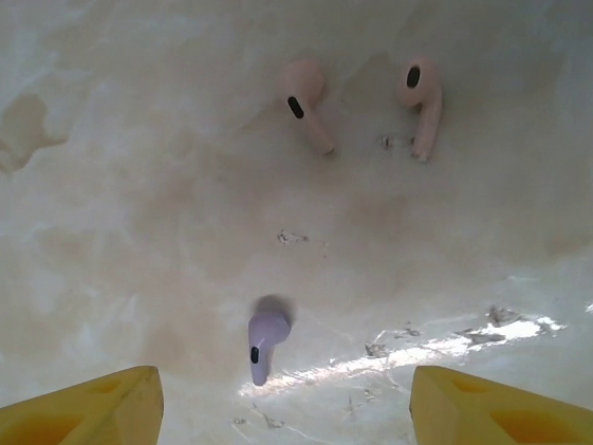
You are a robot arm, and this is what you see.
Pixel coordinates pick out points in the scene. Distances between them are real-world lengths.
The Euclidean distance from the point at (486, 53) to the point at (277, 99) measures 71 millimeters.
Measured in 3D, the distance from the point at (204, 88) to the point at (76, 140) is 63 millimeters.
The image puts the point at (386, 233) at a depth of 152 millimeters.
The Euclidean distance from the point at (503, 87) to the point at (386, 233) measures 61 millimeters.
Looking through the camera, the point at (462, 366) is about 153 millimeters away.
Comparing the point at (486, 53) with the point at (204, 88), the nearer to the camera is the point at (486, 53).
